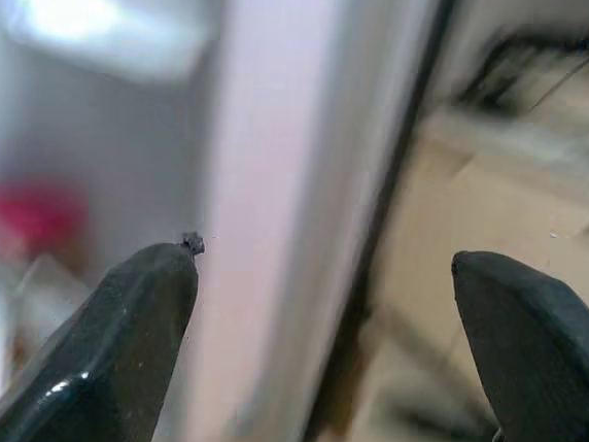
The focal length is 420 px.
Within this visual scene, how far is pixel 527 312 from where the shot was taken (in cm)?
7.1

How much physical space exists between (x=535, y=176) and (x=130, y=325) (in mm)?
1051

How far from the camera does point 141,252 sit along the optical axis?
0.291 ft

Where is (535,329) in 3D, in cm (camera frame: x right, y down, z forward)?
(3.9, 1.7, 6.8)

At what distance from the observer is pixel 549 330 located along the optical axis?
0.07 metres

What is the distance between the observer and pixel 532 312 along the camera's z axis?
0.07 meters

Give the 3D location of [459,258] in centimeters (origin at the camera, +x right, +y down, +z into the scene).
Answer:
(3.8, 0.9, 9.8)

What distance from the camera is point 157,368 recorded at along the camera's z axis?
73 millimetres

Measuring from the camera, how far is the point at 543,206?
94.0 centimetres

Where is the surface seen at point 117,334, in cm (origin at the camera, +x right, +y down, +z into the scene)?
(-2.6, 1.7, 6.2)

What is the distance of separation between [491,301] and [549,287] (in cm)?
1.1

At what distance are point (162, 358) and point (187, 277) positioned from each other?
20 mm

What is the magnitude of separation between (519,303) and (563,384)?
0.049 feet

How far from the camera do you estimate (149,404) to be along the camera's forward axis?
72 millimetres

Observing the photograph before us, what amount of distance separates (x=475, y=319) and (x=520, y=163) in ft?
3.29

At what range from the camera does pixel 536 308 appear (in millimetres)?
70

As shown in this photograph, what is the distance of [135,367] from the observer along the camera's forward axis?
65 millimetres
